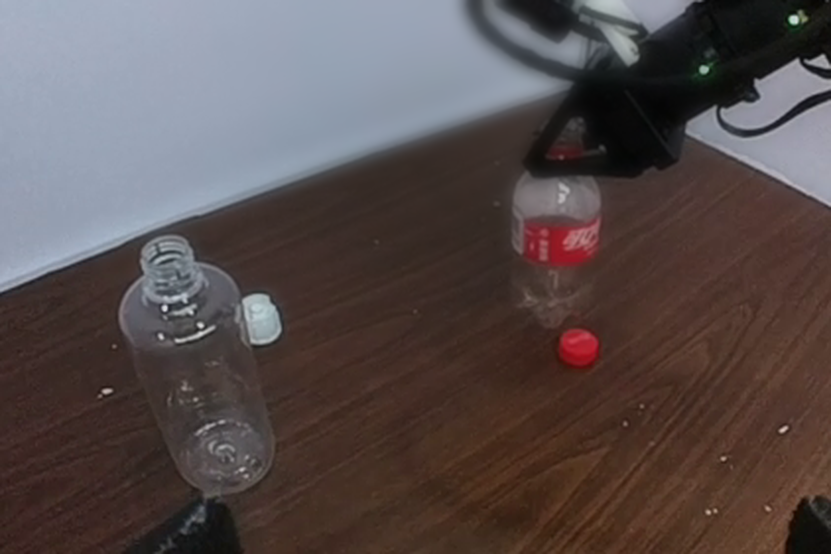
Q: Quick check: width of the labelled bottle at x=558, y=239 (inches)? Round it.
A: 2 inches
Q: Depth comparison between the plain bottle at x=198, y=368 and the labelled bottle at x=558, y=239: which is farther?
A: the labelled bottle
